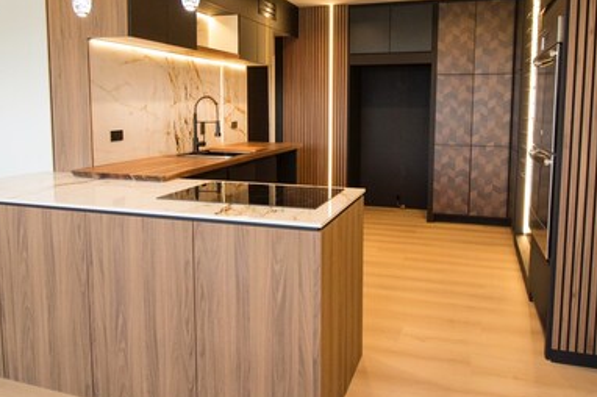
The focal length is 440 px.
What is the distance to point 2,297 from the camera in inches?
93.0

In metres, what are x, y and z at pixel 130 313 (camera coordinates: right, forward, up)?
(-0.75, 2.10, -0.50)

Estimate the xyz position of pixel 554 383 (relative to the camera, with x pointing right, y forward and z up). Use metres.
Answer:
(1.31, 2.29, -0.94)

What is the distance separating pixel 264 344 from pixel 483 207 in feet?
13.2

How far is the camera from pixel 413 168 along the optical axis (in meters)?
5.95

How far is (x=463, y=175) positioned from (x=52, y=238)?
435 centimetres

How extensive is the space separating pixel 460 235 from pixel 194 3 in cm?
388

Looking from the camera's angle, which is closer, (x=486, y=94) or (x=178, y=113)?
(x=178, y=113)

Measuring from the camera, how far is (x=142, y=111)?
3582mm

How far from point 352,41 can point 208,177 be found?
294cm

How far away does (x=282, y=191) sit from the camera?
2344 mm

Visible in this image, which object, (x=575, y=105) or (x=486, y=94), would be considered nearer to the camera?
(x=575, y=105)

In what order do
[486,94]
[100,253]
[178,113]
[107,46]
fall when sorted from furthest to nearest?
[486,94] → [178,113] → [107,46] → [100,253]

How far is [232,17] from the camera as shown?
397cm

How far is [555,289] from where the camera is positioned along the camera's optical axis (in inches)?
94.6

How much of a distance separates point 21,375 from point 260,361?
1.37 meters

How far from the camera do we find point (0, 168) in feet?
15.2

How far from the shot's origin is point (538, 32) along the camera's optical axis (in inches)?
123

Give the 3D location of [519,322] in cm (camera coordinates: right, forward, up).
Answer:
(146, 292, -80)

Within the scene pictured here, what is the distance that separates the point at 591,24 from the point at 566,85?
0.33 metres

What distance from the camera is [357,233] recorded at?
225cm

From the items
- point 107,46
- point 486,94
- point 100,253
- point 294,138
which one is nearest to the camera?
point 100,253
